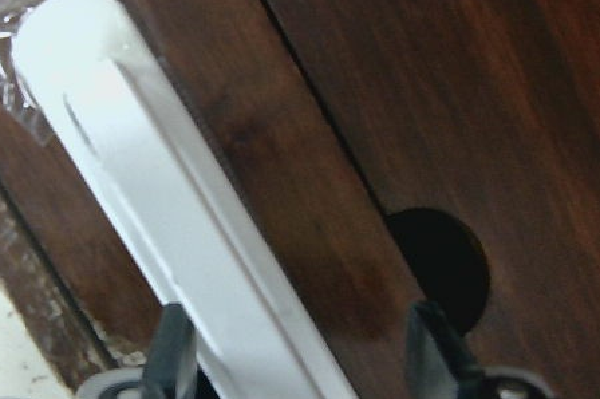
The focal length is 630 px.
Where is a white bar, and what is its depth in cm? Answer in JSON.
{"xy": [94, 78], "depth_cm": 13.7}
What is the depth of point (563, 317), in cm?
17.3
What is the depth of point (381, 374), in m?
0.168
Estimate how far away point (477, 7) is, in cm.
16.7
